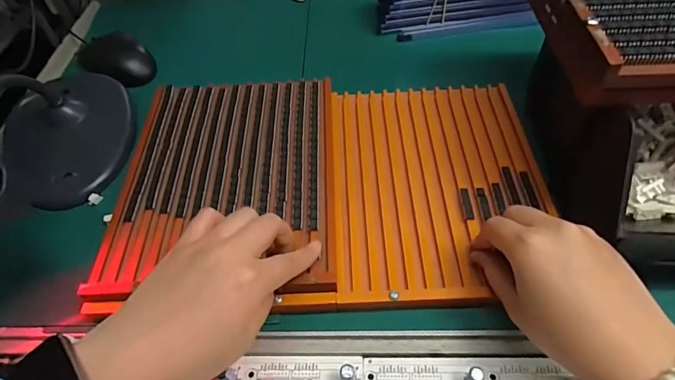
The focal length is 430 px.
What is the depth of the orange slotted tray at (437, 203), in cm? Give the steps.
Opposite edges: (332, 205), (554, 205)
Physical span ≈ 19.8 cm
Span in pixels = 554 - 332 = 222 px
Depth = focal length · physical span / span in pixels = 430 · 19.8 / 222 = 38.4 cm
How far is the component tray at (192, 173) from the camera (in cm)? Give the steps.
Opposite edges: (78, 288), (336, 287)
Physical span ≈ 22.7 cm
Span in pixels = √((336 - 78)² + (288 - 287)²) = 258 px
Depth = focal length · physical span / span in pixels = 430 · 22.7 / 258 = 37.8 cm
